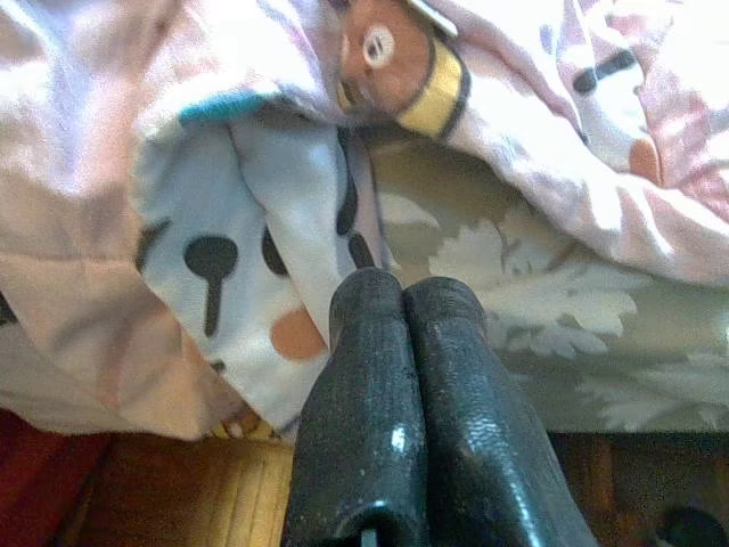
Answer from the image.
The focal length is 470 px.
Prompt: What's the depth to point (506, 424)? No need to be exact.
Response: about 6 centimetres

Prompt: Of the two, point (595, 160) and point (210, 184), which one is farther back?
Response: point (595, 160)

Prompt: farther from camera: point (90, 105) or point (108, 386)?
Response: point (108, 386)

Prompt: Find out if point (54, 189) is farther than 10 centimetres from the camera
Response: yep

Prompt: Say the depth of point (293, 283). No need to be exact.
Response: about 18 centimetres

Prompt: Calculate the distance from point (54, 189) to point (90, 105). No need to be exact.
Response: about 4 centimetres

